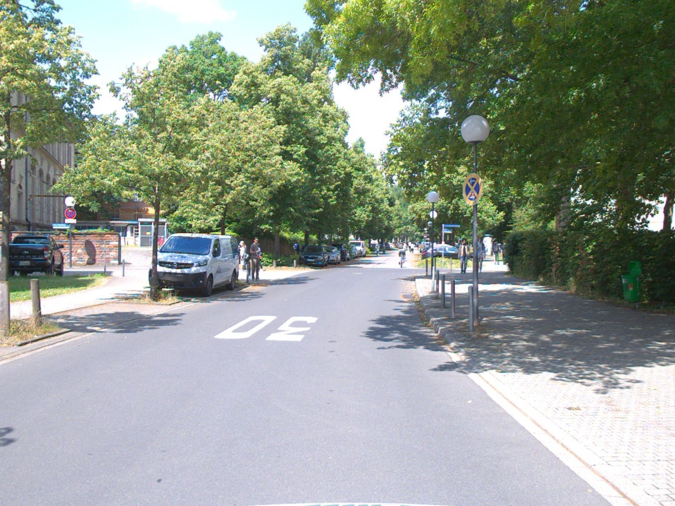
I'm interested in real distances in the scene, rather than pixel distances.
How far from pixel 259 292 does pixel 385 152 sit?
9.44 metres

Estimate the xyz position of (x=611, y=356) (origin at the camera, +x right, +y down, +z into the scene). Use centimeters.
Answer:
(377, 135, 955)

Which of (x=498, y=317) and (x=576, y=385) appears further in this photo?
(x=498, y=317)

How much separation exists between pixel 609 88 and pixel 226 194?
1785cm

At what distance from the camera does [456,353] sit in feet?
33.5

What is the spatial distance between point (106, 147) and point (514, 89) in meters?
10.6

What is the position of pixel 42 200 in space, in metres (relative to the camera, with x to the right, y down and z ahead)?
(-23.37, -3.99, 53.88)

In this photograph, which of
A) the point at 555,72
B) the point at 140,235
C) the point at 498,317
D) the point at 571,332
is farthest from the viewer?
the point at 140,235

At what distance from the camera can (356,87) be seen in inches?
502

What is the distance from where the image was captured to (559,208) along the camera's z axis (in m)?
38.6

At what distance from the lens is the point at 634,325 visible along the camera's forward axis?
12603 millimetres

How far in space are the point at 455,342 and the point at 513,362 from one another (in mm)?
2014

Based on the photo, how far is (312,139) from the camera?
46.6 metres

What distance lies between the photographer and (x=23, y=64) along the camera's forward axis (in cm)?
1003

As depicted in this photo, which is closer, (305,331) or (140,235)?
(305,331)

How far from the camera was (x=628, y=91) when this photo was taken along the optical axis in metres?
11.9

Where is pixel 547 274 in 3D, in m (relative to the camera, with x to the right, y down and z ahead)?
(8.08, 0.77, 26.71)

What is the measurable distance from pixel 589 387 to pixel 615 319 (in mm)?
6382

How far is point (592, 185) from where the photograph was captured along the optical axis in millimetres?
19223

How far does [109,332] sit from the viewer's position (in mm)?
12091

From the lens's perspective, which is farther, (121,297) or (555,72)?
(121,297)

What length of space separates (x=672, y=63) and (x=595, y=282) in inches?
482

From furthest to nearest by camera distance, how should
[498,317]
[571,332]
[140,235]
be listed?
[140,235] → [498,317] → [571,332]
